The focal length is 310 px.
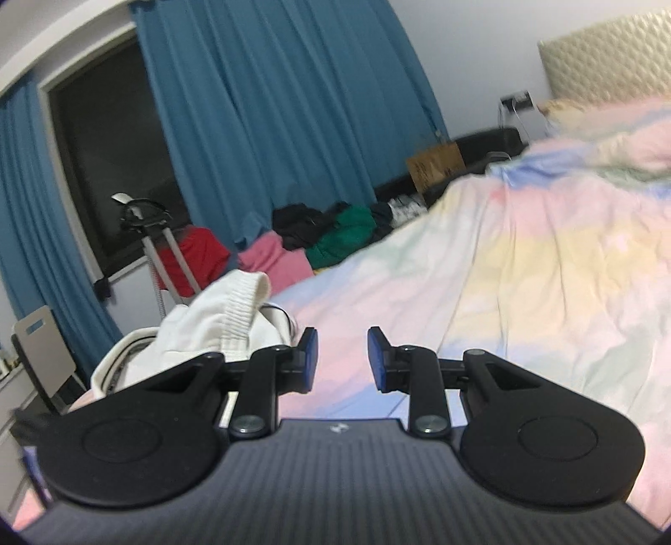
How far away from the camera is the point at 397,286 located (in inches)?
20.16

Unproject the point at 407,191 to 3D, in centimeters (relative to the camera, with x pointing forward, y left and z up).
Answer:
(181.4, -39.1, 43.6)

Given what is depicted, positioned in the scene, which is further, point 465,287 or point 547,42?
point 547,42

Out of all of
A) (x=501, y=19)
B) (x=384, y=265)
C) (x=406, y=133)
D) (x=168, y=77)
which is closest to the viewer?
(x=384, y=265)

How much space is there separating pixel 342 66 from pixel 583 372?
1.888 m

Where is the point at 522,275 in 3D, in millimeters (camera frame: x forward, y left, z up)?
(396, -259, -17)

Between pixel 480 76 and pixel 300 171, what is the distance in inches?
45.40

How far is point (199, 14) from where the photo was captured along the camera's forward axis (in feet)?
4.083

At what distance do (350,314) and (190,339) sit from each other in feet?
0.797

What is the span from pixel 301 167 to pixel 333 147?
0.708 ft

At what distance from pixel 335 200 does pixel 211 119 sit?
848 mm

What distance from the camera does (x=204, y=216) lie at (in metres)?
1.535

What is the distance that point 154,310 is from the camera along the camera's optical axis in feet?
5.230

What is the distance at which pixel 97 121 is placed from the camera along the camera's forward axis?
1.344m

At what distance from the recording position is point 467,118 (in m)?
1.645

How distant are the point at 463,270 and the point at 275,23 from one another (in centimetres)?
179.7

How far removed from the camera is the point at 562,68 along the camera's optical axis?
808mm

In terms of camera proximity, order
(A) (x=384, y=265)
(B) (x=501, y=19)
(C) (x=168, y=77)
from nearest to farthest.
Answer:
(A) (x=384, y=265), (B) (x=501, y=19), (C) (x=168, y=77)

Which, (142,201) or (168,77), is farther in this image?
(168,77)

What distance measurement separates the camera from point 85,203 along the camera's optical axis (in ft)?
4.735

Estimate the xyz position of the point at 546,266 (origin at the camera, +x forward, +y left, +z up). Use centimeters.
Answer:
(38.2, -29.6, -0.4)

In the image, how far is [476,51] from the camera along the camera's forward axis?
1263mm
